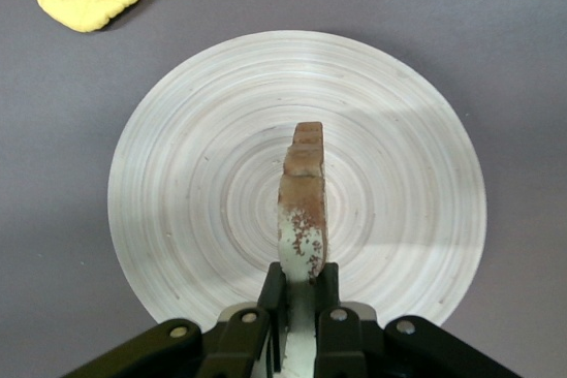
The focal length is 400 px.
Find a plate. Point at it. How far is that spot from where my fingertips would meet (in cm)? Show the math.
Where the fingertips would meet: at (303, 284), depth ~ 16.4 cm
Plate: at (184, 189), depth ~ 33.1 cm
Forward = object depth - fingertip depth = 33.1 - 16.4 = 16.7 cm
Right of the fingertips ~ -11.0 cm
Down from the fingertips ~ -1.8 cm
Total distance = sqrt(forward**2 + right**2 + down**2) = sqrt(16.7**2 + (-11.0)**2 + (-1.8)**2) = 20.1 cm
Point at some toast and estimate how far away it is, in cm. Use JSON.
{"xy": [304, 200], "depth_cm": 14.4}
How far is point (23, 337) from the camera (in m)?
0.392
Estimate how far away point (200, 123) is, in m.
0.315
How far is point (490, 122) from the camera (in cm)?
34.2
